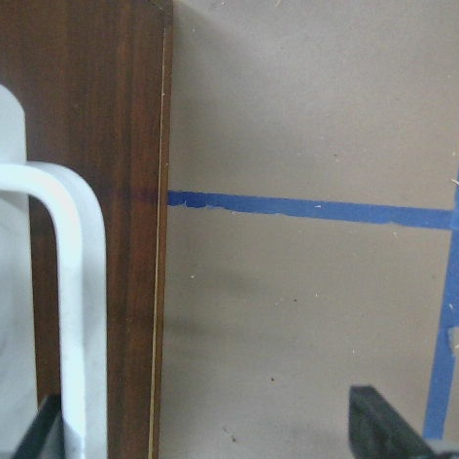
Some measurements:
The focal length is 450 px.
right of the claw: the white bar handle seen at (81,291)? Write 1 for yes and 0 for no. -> 0
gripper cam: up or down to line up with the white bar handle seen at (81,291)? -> up
